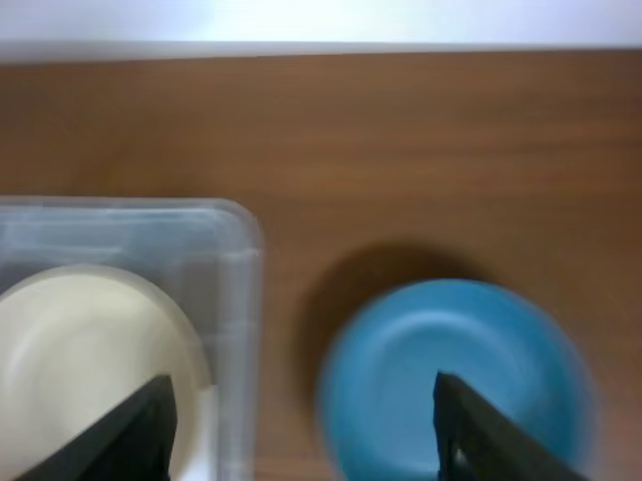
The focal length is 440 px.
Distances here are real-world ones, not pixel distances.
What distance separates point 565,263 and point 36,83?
21.02 inches

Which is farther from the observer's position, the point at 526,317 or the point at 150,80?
the point at 150,80

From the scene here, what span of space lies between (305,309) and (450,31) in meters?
0.295

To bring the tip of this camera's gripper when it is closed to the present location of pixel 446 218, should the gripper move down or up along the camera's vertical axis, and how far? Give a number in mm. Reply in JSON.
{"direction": "up", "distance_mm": 55}

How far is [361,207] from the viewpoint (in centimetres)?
40.4

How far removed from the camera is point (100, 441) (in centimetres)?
6.4

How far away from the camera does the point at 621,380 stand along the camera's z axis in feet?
1.266

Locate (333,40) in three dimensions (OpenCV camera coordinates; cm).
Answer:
(1.2, -19.7, 42.7)

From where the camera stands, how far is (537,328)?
365 millimetres

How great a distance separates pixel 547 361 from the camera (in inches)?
14.61

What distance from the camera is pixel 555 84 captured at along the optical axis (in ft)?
1.408

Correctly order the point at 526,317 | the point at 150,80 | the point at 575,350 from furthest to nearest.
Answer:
the point at 150,80
the point at 575,350
the point at 526,317

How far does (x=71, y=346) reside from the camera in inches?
13.67

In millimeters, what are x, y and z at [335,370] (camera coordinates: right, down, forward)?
(11, 109, 365)

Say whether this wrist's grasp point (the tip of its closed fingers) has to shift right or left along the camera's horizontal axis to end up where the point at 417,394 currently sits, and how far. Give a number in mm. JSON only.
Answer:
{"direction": "right", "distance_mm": 88}

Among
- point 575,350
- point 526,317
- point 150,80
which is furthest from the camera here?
point 150,80

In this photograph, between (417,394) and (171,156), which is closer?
(417,394)

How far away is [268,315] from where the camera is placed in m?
0.385

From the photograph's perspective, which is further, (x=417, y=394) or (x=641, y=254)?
(x=641, y=254)

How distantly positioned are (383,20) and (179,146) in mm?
224

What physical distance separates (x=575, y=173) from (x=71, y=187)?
1.558ft

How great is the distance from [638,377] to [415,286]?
0.695ft

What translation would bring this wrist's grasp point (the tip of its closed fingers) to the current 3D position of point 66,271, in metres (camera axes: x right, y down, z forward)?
(-0.183, -0.011, 0.215)

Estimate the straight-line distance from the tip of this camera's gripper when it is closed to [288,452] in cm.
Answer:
31.0

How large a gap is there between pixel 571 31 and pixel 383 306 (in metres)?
0.317

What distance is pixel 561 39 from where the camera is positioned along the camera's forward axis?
0.428 metres

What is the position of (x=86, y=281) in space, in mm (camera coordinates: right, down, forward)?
(-176, 31, 314)
